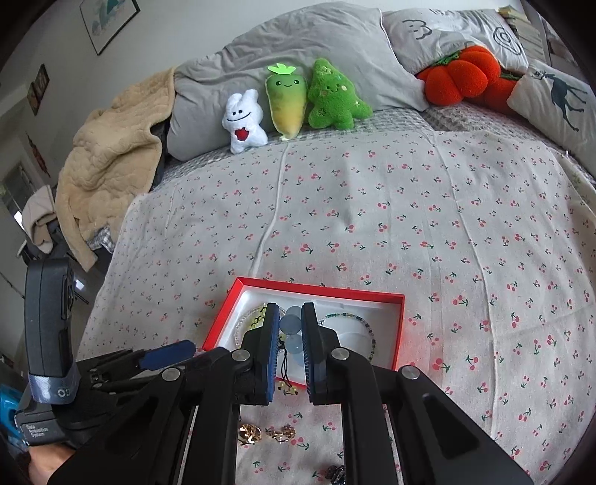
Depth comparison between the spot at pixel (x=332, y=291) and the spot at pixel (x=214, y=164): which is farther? The spot at pixel (x=214, y=164)
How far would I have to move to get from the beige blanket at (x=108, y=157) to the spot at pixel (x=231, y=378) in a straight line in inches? Approximately 41.0 inches
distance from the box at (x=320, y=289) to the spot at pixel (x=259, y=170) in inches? Approximately 12.3 inches
